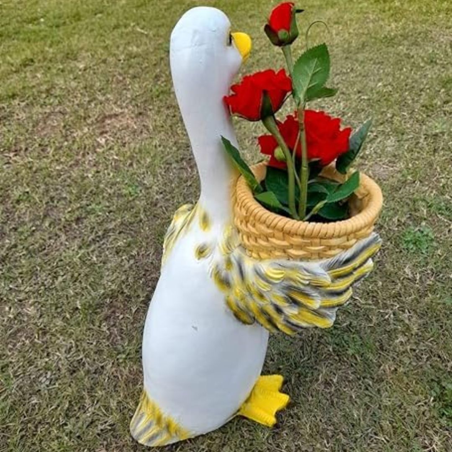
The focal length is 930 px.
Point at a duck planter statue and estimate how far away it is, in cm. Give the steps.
Pixel: (234, 263)
Opposite edges: (222, 424), (244, 35)
Size in pixels = sqrt((244 - 222)**2 + (424 - 35)**2) = 390 px
Actual size ~ 54.3 cm
Depth = focal length * actual size / size in pixels = 930 * 54.3 / 390 = 129.5 cm
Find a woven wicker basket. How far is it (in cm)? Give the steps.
Pixel: (303, 234)
Opposite edges: (237, 229), (377, 216)
Size in pixels = sqrt((377 - 237)**2 + (229 - 216)**2) = 141 px
Actual size ~ 17.9 cm
Depth = focal length * actual size / size in pixels = 930 * 17.9 / 141 = 118.1 cm
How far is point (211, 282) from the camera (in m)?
1.32
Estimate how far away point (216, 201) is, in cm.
129.5
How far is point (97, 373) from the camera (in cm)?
170.5
